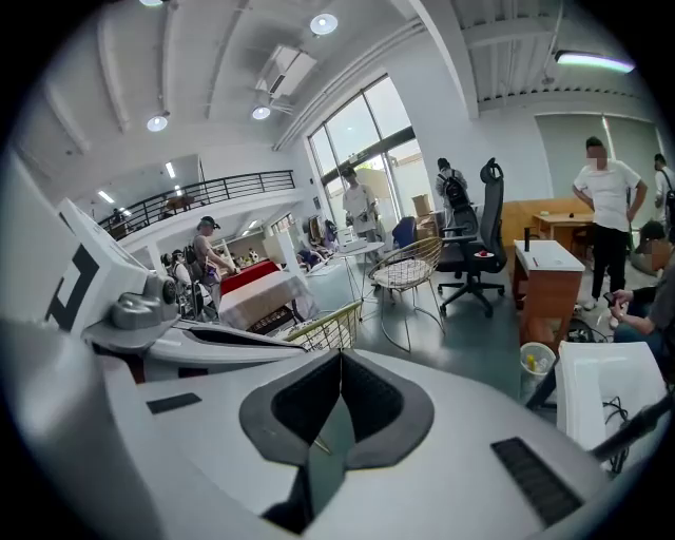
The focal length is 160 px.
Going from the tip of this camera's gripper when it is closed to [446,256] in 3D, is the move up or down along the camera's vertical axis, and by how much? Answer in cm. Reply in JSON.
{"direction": "up", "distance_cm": 16.2}

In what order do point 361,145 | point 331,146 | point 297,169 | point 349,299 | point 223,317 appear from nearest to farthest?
point 223,317 → point 349,299 → point 361,145 → point 331,146 → point 297,169

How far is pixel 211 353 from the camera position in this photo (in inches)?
2.51

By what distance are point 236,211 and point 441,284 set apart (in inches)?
210.08

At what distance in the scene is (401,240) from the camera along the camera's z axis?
1.872 meters

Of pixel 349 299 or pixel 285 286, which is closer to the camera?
pixel 285 286

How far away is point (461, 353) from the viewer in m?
0.811

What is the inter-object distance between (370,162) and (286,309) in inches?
174.20

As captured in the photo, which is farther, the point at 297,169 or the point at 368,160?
the point at 297,169

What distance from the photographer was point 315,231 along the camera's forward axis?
5529mm

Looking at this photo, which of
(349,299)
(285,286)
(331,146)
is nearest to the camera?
(285,286)

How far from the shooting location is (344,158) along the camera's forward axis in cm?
438.6

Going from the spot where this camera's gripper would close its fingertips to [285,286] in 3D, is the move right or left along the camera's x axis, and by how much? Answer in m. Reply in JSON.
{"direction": "left", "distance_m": 0.398}

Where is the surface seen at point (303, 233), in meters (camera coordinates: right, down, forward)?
(-1.397, -1.385, 5.823)

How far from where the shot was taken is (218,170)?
146.99 inches

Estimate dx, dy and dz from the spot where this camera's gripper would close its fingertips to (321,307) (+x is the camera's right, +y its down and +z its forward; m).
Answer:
(-0.248, 0.441, 1.973)

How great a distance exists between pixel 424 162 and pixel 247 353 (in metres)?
4.116

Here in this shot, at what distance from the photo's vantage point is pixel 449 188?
1.941 meters

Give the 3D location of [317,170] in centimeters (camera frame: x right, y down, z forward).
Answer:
(-80.8, -361.8, 517.7)

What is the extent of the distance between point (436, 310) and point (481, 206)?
8.211ft

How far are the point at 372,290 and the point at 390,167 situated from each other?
348.0cm

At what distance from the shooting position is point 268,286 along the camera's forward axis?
3.672 ft

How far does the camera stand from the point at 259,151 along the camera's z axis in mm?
4621

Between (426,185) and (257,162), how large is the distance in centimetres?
544.8

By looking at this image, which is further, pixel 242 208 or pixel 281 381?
pixel 242 208

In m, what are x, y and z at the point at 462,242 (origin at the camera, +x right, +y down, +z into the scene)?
(0.865, -0.201, 0.960)

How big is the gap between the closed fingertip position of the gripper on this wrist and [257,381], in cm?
5.8
